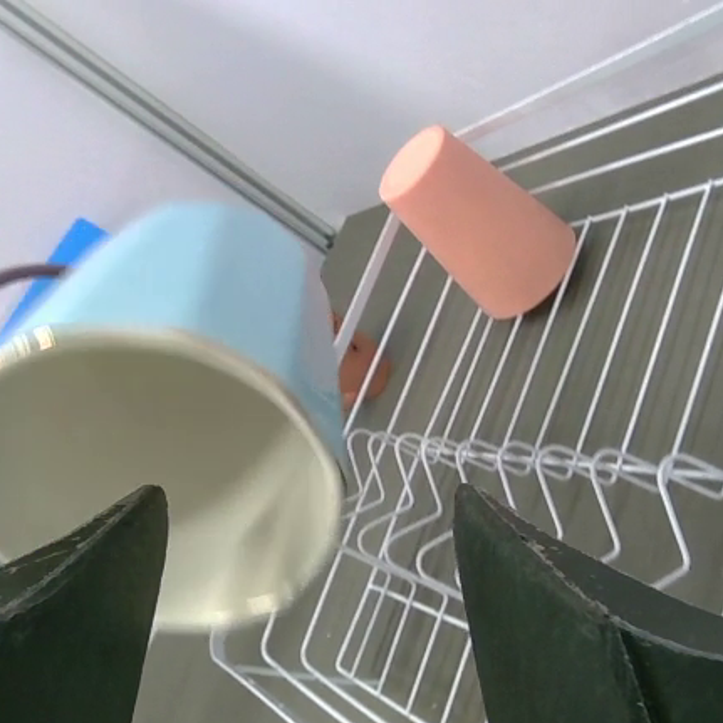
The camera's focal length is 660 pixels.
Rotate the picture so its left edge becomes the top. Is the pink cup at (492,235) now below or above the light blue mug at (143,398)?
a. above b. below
b.
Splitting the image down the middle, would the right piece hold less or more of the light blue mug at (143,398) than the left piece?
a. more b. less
b.
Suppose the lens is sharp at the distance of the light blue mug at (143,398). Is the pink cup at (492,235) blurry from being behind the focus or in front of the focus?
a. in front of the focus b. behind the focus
b.
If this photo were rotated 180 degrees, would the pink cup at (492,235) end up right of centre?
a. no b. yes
a.
